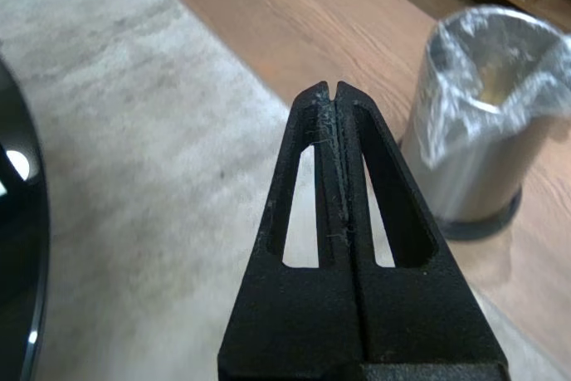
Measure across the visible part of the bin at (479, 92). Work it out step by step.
True span ≈ 19.8 cm
Edge pixels: (425, 47), (543, 146)
Span in the image = √((543 - 425)² + (146 - 47)²) = 154 px
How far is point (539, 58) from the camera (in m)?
0.75
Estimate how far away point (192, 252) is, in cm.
85.8
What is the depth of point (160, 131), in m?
1.02
